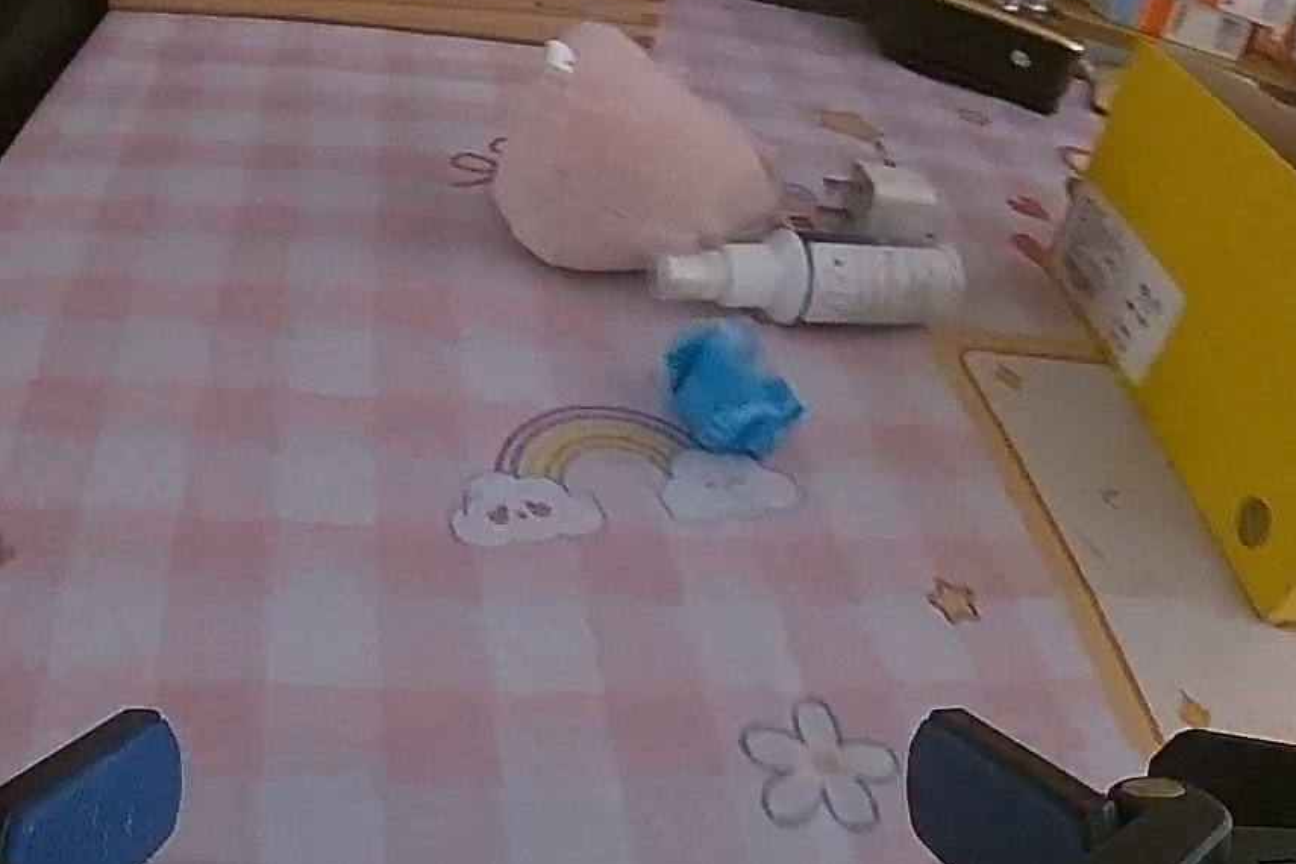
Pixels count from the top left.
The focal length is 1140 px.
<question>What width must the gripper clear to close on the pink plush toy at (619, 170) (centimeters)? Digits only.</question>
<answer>8.3</answer>
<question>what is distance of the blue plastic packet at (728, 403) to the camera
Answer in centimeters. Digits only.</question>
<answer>32.8</answer>
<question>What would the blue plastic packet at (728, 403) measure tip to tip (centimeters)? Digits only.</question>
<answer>4.5</answer>
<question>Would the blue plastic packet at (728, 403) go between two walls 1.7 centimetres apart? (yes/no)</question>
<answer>no</answer>
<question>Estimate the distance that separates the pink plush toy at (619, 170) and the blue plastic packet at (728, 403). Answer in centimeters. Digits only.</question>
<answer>9.2</answer>
